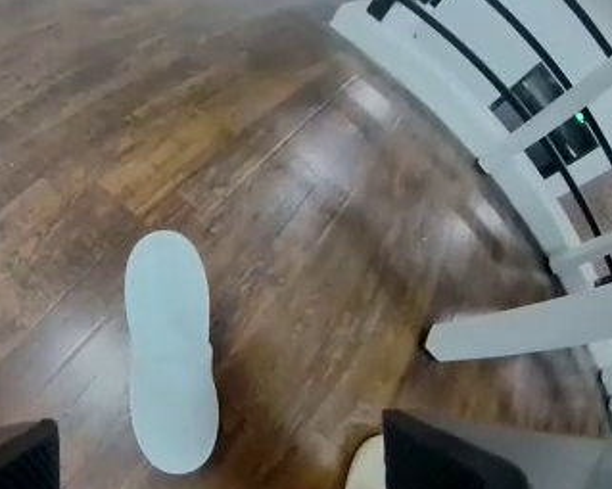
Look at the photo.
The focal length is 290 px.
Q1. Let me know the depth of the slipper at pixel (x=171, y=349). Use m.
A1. About 0.33 m.

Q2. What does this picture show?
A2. A wrist or gripper camera looks down at a brown wood-look floor with a pale sole-shaped object on it, a cream rounded object partly in view at the bottom, and white legs and black bars on the right.

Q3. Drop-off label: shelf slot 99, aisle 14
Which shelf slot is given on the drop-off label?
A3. The label gives shelf slot 99.

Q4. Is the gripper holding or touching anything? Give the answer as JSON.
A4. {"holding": null, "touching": "unclear; a cream rounded object is partly hidden beside the right finger"}

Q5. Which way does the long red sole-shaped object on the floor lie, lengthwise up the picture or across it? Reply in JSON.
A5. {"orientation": "lengthwise up the picture", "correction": "the sole-shaped object is white, not red"}

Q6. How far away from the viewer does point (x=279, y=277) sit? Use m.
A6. It's 0.47 m away.

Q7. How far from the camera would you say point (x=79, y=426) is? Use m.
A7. Its depth is about 0.24 m.

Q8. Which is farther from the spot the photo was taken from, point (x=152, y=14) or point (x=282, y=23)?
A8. That's point (x=282, y=23).

